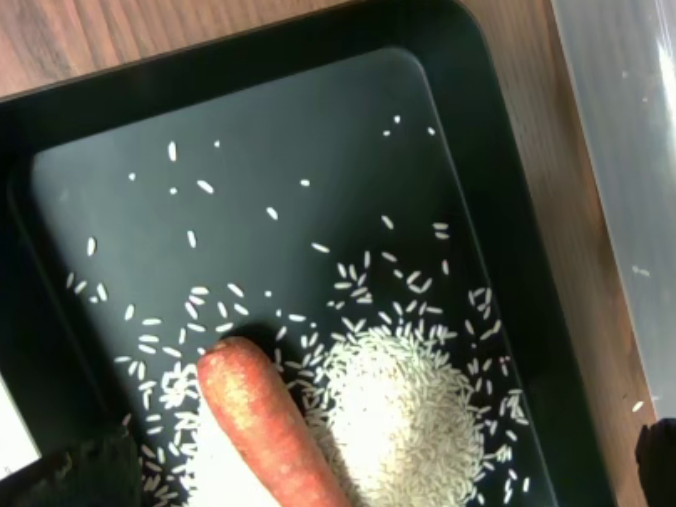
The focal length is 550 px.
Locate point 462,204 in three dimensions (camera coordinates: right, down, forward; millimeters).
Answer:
(55, -21, 235)

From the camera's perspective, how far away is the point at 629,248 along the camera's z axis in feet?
0.775

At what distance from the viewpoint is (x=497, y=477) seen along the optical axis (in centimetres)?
25.0

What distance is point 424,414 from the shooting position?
23.8cm

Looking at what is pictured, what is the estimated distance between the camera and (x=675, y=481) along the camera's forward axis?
81mm

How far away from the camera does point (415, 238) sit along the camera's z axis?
23.3 centimetres

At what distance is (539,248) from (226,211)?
0.124 m

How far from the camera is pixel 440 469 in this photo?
0.242 metres

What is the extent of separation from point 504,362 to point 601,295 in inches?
2.37

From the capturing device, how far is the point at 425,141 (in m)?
0.230

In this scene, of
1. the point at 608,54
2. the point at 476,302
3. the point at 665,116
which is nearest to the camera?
the point at 665,116

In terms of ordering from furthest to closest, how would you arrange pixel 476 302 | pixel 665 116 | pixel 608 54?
1. pixel 476 302
2. pixel 608 54
3. pixel 665 116

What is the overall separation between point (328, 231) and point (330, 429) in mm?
84

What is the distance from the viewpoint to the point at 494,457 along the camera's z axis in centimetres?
24.9

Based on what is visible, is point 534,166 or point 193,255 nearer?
point 193,255

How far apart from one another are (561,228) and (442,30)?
0.107 m

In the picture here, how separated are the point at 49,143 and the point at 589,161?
0.226 metres

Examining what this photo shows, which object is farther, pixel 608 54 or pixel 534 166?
pixel 534 166

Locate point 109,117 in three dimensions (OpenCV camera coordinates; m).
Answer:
(-0.081, -0.049, 0.203)

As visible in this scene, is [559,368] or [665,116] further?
[559,368]

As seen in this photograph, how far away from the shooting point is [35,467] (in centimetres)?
7.7

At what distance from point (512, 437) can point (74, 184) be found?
0.707 ft

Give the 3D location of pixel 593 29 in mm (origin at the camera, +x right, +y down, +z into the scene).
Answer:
(103, -91, 211)
